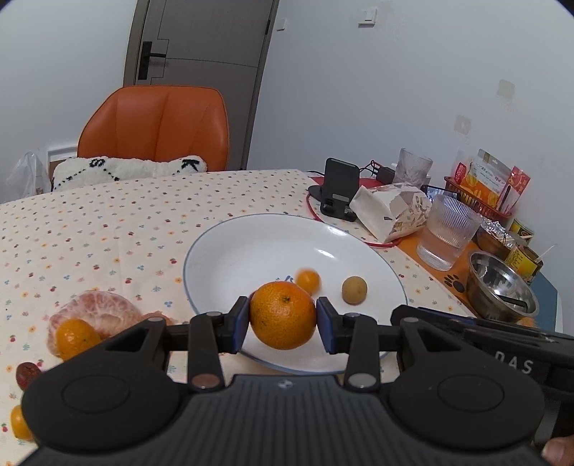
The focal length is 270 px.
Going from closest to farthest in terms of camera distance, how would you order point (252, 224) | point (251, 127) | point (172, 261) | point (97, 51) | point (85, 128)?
point (172, 261)
point (252, 224)
point (85, 128)
point (97, 51)
point (251, 127)

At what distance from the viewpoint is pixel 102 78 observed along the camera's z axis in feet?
3.341

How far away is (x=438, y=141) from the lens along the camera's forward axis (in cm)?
72.2

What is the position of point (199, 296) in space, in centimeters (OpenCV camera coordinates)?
(-6.6, 4.3, 19.5)

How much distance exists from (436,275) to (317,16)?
4.505 ft

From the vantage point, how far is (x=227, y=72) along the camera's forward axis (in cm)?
139.9

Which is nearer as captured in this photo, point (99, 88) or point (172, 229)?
point (172, 229)

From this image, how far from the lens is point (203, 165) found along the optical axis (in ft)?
2.082

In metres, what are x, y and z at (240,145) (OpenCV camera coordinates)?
(-0.307, -0.652, 1.752)

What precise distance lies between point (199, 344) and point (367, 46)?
1185 millimetres

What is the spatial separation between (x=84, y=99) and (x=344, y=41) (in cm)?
139.3

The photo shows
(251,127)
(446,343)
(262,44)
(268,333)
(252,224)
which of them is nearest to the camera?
(446,343)

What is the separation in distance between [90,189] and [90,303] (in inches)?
11.37

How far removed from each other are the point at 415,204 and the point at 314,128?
97.4cm

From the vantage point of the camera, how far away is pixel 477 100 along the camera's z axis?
0.566 meters

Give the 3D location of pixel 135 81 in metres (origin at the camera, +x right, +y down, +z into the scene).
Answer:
(-0.841, -0.890, 1.129)

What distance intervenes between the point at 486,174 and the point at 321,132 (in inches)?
31.51

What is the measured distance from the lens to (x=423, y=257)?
37.4cm

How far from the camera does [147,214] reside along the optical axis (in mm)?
330

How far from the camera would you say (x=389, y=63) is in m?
0.795

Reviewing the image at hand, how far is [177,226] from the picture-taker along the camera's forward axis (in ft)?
1.053

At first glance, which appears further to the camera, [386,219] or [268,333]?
[386,219]
